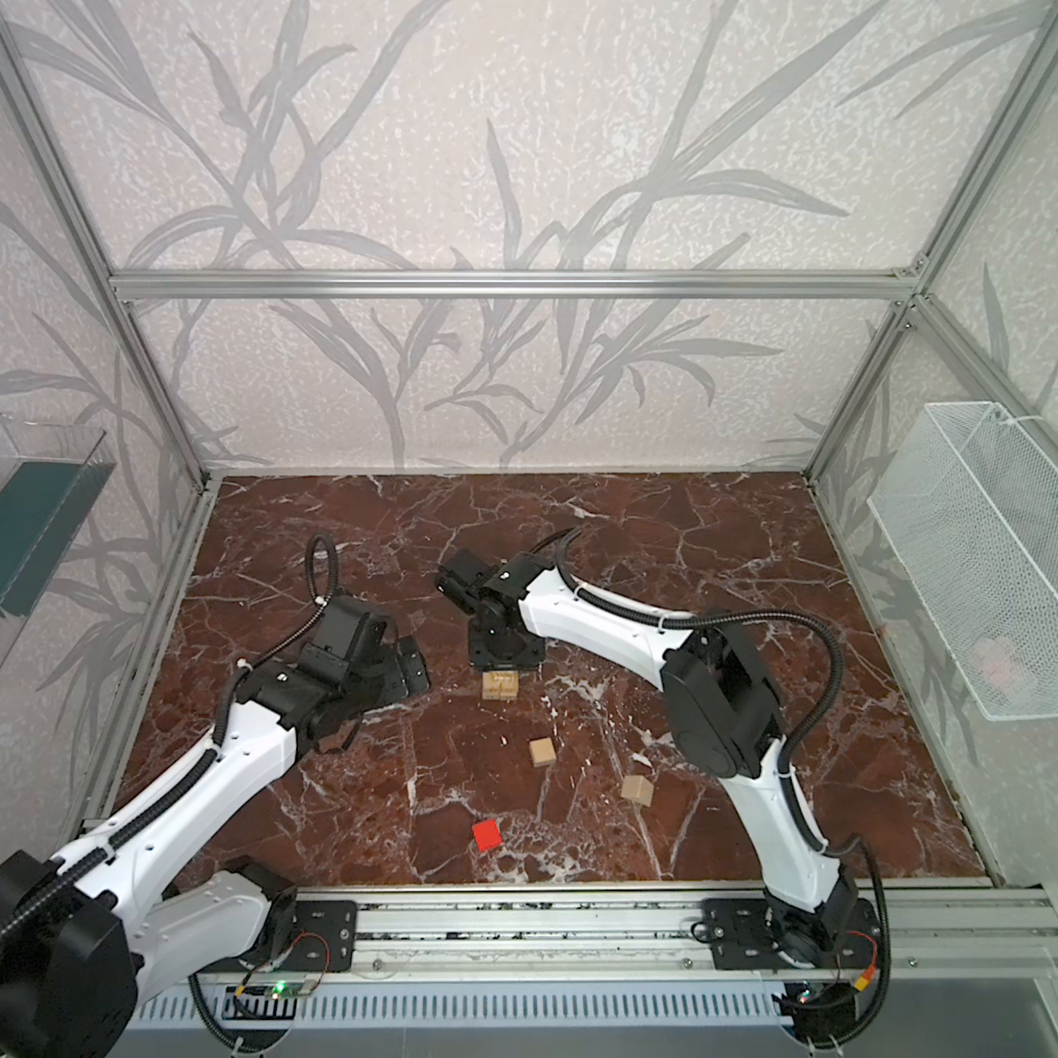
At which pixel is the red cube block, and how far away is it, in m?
(488, 836), 0.819 m
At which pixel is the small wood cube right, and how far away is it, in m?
(637, 787), 0.850 m
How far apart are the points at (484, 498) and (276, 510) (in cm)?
38.3
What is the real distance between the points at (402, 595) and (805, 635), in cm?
64.4
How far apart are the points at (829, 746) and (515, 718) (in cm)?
43.9
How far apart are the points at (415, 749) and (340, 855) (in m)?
0.16
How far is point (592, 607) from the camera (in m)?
0.63
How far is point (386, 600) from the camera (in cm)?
105.9
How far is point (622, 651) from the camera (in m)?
0.61
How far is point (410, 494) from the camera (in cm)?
122.0
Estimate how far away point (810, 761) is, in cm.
89.3
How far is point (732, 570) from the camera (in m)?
1.10
